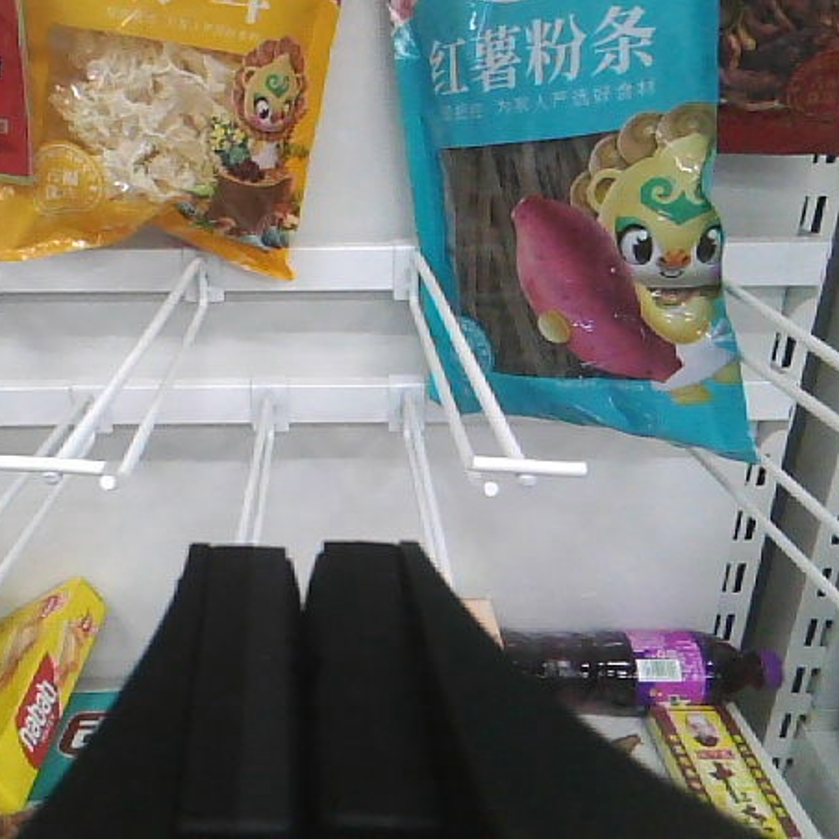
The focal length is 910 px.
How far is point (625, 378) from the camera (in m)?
0.503
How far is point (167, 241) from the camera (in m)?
0.593
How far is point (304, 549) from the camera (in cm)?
70.2
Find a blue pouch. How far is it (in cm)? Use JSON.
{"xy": [556, 69], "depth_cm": 46.9}
